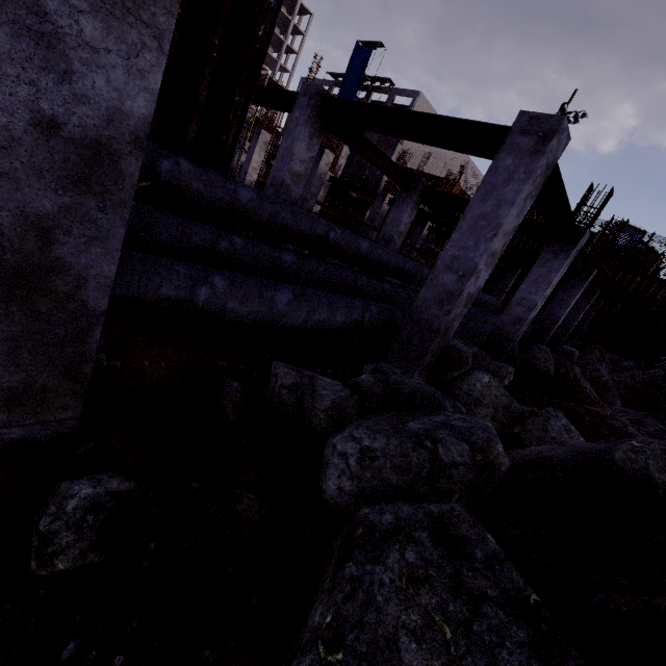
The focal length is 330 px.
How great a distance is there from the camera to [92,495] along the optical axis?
1532 millimetres

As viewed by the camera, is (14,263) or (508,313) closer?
(14,263)

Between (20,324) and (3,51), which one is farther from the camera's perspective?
(20,324)

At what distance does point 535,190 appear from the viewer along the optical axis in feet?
15.6

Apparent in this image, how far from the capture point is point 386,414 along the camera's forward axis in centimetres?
266

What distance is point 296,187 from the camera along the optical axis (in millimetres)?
7977

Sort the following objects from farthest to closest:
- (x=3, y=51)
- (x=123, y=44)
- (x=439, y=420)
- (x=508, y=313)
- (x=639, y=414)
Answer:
(x=639, y=414) → (x=508, y=313) → (x=439, y=420) → (x=123, y=44) → (x=3, y=51)

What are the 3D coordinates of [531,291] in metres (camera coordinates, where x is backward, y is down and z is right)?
(-8.74, -1.08, 5.20)

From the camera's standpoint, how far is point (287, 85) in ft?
258

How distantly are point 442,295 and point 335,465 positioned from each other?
367cm

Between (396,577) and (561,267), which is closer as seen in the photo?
(396,577)

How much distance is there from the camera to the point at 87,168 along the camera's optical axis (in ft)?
4.77

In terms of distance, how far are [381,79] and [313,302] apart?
49.2 m

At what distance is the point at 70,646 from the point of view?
1354 millimetres

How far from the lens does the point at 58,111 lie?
1.31m

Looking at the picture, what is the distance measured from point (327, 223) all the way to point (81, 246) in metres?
5.54

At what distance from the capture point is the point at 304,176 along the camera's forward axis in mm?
7965

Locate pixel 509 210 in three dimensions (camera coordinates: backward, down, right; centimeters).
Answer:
(-457, -168, 242)

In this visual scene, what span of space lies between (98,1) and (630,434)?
25396 millimetres

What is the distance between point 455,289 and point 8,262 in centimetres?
483

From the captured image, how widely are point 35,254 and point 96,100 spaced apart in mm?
712

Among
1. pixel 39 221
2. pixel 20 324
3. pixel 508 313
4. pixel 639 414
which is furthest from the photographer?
pixel 639 414

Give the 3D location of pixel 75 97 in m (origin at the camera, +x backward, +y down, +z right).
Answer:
(-1.32, -0.93, -1.02)
